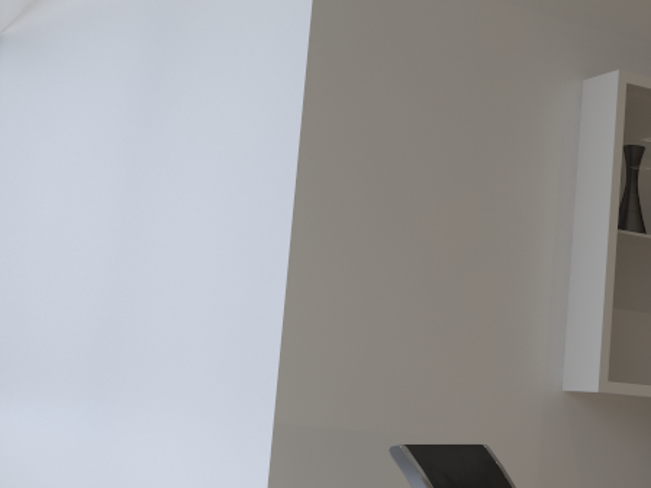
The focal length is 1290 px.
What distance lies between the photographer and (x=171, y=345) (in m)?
4.05

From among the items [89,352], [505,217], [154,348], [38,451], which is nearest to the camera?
[505,217]

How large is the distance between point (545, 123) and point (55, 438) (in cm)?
248

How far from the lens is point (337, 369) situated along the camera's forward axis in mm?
3359

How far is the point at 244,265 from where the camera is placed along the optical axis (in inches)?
141

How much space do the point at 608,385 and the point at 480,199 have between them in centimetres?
63

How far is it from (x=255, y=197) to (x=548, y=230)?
845 mm

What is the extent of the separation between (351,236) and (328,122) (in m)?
0.31

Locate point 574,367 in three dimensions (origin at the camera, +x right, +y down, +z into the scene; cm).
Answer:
(71, 35, 362)

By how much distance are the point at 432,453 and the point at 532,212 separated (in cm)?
107

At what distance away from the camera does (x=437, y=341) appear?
3.49 meters

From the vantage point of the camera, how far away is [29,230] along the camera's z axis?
6021 millimetres

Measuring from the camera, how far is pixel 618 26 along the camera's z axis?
12.6ft

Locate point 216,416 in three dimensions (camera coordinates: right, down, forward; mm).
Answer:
(-301, 482, 3630)

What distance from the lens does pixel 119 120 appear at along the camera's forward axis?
194 inches

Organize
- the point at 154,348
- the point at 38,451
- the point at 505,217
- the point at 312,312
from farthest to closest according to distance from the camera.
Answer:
the point at 38,451
the point at 154,348
the point at 505,217
the point at 312,312

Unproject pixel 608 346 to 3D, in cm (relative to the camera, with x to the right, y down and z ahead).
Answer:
(79, 29, 354)

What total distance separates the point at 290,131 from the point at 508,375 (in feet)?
3.01

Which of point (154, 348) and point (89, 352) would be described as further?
point (89, 352)

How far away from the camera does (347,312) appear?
3.38 metres

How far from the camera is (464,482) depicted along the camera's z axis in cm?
287

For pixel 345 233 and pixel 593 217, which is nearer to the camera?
pixel 345 233

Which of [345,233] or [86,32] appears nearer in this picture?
[345,233]
